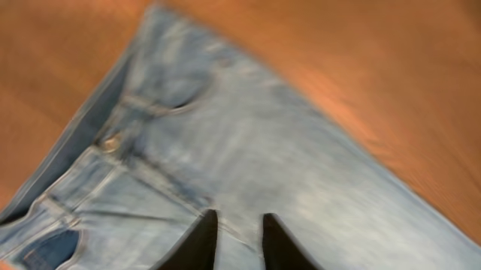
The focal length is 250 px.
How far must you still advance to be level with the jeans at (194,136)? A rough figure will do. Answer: 9in
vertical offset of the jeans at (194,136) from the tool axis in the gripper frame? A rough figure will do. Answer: down 3in
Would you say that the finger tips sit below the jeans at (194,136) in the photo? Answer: yes
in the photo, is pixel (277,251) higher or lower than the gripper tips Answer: lower
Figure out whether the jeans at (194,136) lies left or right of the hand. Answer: left
